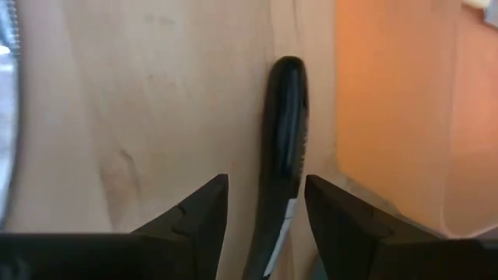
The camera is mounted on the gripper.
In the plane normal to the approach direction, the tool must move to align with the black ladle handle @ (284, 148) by one centimetre right and one centimetre up.
